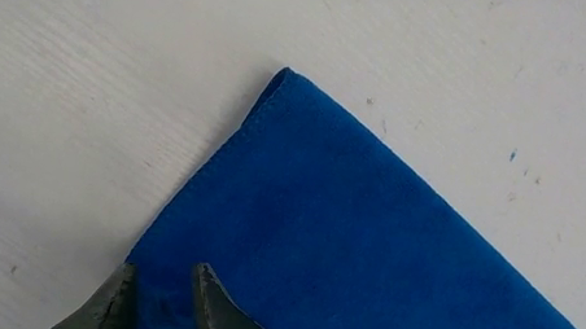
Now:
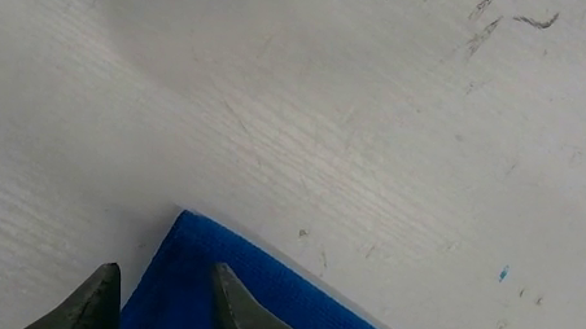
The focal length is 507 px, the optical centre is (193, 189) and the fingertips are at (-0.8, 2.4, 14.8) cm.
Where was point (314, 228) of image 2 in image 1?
[377, 99]
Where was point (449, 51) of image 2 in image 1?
out of view
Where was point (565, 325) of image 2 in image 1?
[555, 203]
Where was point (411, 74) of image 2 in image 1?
out of view
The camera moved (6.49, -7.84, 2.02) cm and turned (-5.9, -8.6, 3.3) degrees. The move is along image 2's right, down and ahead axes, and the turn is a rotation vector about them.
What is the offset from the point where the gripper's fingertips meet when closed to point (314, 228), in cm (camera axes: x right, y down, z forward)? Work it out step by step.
Match in image 1: (377, 99)
Lens distortion: small
Without the rotation = (377, 99) rotated by (5.9, 8.6, -3.3) degrees = (467, 22)
Shift in y = 22 - 228 = -206 px
Pixels from centre = 22 - 189 = -167 px
Depth = (focal length · move down - pixels from centre · move ahead) / shift = (507 · (-7.84) - (-167) · 2.02) / (-206) = (-3974.88 - (-337.34)) / (-206) = -3637.54 / (-206) = 17.7 cm
Right of the camera = (x - centre x) · depth / focal length = (314 - 193) · 17.7 / 507 = 4.2 cm
Down from the camera = (y - centre y) · depth / focal length = (228 - 189) · 17.7 / 507 = 1.4 cm
Offset = (right, down, depth) - fingertips = (4.2, 1.4, 17.7) - (-0.8, 2.4, 14.8) = (5.0, -1.0, 2.9) cm
Between the fingers? no
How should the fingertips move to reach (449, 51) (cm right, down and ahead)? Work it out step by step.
Match in image 1: out of view, so can't triangulate
Estimated depth ≈ 17.2 cm
Right of the camera ≈ 8.8 cm
Down from the camera ≈ -4.8 cm
Offset = (right, down, depth) - fingertips = (8.8, -4.8, 17.2) - (-0.8, 2.4, 14.8) = (9.6, -7.2, 2.4) cm
Between the fingers? no
